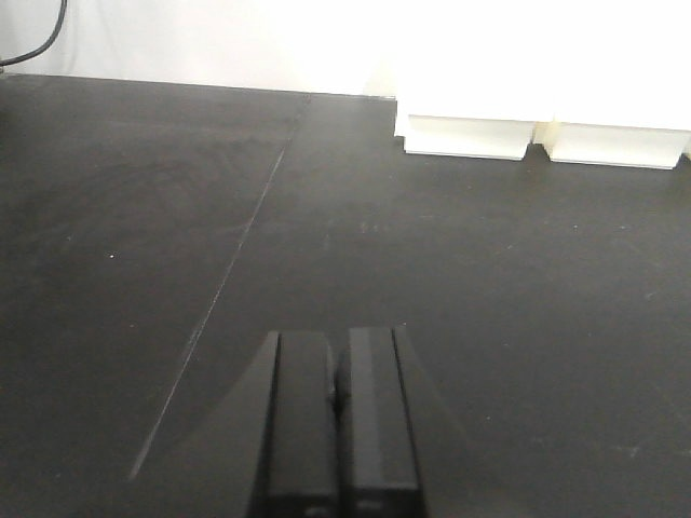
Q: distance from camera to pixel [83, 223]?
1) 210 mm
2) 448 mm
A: 2) 448 mm
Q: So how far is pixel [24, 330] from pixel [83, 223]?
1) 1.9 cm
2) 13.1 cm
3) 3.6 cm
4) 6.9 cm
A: 2) 13.1 cm
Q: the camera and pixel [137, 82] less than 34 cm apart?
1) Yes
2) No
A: 2) No
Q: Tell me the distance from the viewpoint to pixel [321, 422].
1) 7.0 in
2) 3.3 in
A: 2) 3.3 in
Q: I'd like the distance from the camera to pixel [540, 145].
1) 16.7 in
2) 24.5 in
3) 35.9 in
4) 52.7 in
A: 2) 24.5 in
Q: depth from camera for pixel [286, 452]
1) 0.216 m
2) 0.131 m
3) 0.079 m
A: 3) 0.079 m
